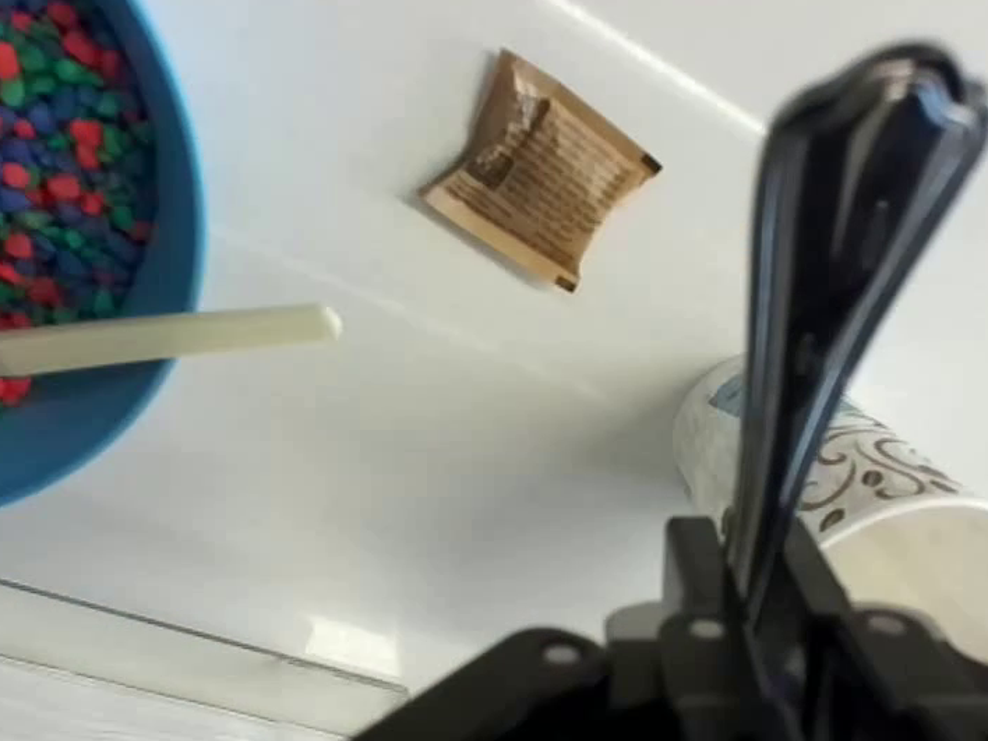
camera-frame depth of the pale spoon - 23.9 cm
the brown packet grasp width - 4.7 cm
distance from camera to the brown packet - 30.0 cm
